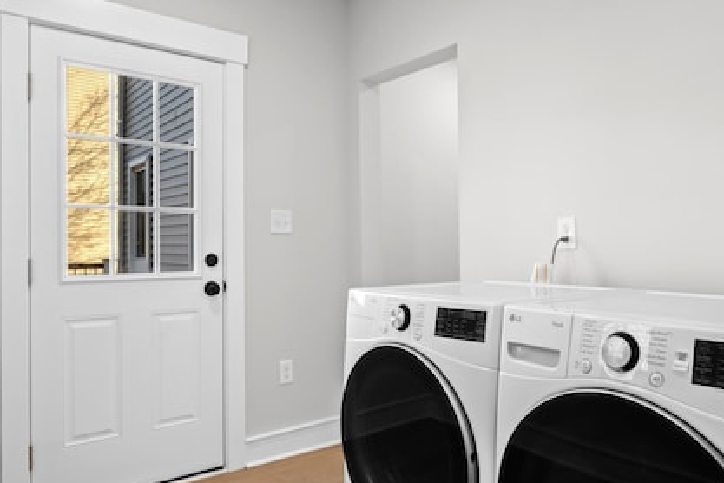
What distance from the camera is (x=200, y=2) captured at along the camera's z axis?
8.52ft

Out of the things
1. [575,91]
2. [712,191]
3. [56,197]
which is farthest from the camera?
[56,197]

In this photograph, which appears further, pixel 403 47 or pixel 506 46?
pixel 403 47

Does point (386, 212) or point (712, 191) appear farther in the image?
point (386, 212)

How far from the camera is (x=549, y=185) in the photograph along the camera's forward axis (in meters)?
2.00

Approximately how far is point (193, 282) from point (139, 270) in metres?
0.23

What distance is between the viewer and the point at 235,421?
104 inches

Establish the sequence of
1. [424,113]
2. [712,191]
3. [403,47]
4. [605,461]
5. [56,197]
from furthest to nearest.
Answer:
[424,113]
[403,47]
[56,197]
[712,191]
[605,461]

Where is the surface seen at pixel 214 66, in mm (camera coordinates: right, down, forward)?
(-659, -790, 2625)

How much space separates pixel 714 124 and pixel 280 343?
2077mm

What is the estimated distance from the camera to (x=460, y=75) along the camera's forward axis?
2358mm

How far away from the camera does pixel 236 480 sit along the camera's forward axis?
8.25ft

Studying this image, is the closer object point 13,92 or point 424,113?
point 13,92

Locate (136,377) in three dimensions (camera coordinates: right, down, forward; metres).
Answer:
(-0.92, 0.56, 2.41)

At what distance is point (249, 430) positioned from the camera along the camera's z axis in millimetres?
2705

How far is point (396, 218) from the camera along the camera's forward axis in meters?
3.15

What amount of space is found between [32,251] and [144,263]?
15.8 inches

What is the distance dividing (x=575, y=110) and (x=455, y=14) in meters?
0.79

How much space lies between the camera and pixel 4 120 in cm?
215

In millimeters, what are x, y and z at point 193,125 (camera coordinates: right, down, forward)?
(-737, -512, 2574)

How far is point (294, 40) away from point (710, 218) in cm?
212

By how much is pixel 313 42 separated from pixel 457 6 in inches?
33.9

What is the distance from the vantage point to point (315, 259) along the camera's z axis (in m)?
2.95
